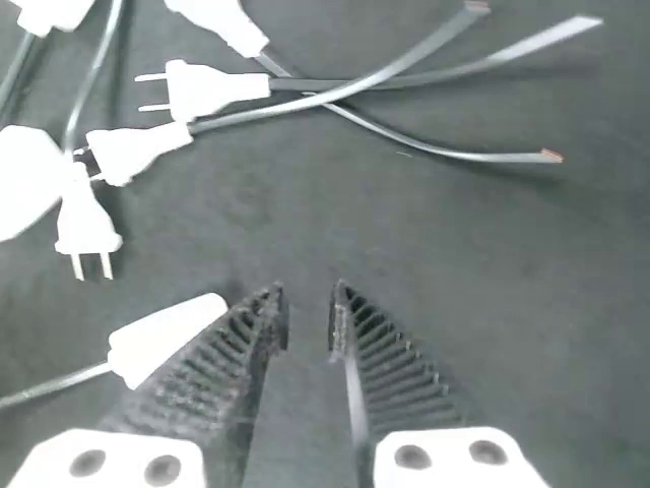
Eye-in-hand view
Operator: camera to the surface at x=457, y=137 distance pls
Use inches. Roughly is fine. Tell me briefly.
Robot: From the lens, the surface at x=457, y=137 is about 8 inches away.
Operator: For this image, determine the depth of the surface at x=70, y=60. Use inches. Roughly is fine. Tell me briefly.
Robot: Measured from the camera, the surface at x=70, y=60 is 8 inches away.
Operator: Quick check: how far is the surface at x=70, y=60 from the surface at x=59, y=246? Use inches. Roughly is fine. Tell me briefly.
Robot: The surface at x=59, y=246 lies at a distance from the surface at x=70, y=60 of about 3 inches.
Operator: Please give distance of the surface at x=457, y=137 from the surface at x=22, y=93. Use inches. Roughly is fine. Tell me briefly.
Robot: Taking depth into account, the surface at x=457, y=137 and the surface at x=22, y=93 are 8 inches apart.
